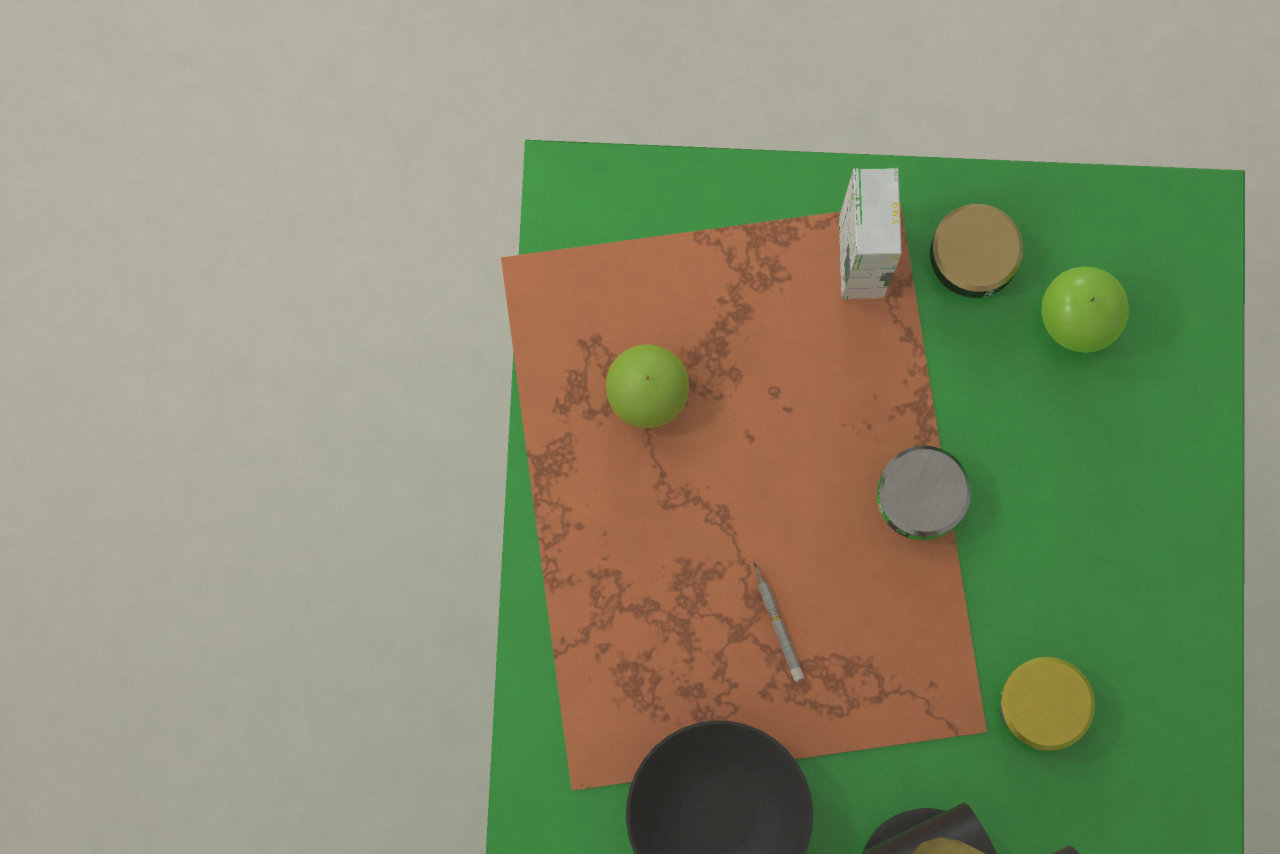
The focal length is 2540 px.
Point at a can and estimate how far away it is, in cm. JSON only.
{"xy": [976, 250], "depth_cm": 238.2}
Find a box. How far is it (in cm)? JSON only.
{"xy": [869, 233], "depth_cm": 224.2}
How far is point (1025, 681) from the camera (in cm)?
230.9
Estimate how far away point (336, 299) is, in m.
3.22
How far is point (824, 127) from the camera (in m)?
3.26
